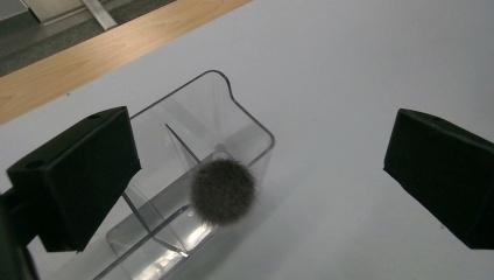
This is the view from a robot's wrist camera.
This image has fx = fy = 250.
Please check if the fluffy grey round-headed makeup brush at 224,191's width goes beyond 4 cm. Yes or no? no
